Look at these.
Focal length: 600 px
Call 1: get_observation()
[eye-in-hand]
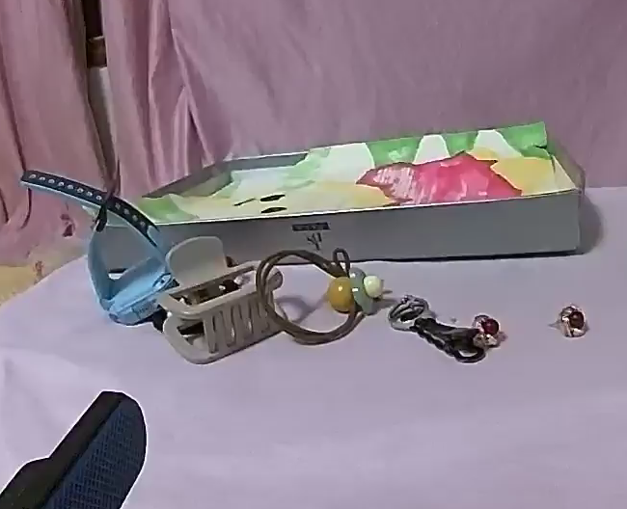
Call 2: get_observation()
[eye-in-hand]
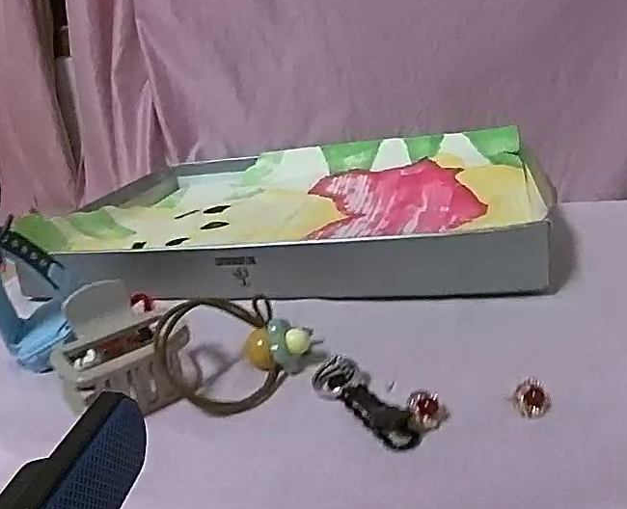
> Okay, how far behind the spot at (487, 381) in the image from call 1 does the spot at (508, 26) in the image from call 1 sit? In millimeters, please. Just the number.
847
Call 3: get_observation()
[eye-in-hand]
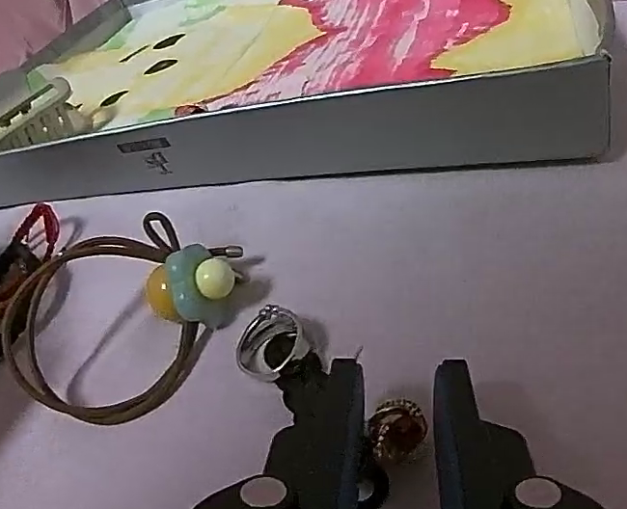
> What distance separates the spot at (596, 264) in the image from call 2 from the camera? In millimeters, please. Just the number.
304
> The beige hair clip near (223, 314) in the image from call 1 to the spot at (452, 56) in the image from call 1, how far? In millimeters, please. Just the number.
991
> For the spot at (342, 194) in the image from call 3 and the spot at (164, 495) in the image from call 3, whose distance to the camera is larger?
spot at (342, 194) in the image from call 3
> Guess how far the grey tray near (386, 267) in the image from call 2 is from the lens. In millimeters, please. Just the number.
294
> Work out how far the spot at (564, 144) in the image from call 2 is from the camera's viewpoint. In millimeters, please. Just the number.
1045
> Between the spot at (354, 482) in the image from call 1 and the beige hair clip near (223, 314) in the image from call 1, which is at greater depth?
beige hair clip near (223, 314) in the image from call 1
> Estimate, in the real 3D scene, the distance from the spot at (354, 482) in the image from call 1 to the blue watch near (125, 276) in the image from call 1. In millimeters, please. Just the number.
217
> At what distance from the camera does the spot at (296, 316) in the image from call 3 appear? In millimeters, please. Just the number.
163
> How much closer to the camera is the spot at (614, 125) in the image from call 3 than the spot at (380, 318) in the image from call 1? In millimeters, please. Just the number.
103
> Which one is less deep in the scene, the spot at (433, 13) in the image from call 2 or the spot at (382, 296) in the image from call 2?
spot at (382, 296) in the image from call 2
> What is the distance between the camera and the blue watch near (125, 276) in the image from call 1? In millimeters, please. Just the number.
347
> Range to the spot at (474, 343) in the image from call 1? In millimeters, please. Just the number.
251
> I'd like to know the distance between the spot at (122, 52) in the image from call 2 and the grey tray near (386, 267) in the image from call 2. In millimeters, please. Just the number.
1044
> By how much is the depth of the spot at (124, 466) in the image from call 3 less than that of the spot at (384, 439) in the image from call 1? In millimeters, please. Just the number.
58
